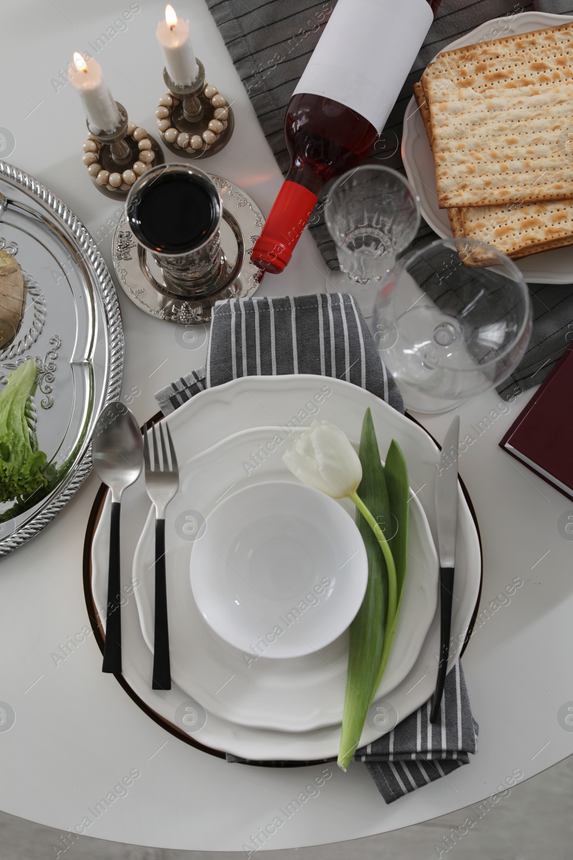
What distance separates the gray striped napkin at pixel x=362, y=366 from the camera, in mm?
469mm
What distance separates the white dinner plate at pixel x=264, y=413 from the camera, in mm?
452mm
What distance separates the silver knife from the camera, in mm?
434mm
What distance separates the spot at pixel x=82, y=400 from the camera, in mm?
498mm
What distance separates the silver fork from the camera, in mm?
438mm
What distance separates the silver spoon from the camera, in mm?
454mm
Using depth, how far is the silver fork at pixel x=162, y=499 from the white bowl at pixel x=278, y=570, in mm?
97mm
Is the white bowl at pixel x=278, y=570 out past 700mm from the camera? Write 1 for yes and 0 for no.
0
